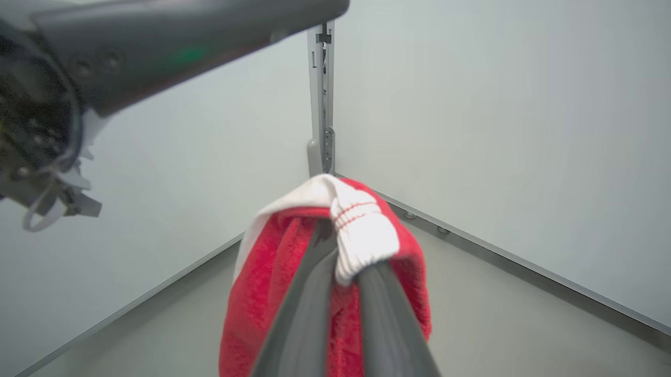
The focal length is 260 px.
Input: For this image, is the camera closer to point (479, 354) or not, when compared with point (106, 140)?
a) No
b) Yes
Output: a)
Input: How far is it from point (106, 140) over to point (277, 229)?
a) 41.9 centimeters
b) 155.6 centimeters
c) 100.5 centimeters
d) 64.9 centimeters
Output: a)
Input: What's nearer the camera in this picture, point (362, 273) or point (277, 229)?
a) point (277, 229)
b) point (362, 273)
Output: b)
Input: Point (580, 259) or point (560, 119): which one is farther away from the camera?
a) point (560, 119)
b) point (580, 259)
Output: b)
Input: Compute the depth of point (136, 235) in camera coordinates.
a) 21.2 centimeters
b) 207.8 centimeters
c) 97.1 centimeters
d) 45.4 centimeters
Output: d)
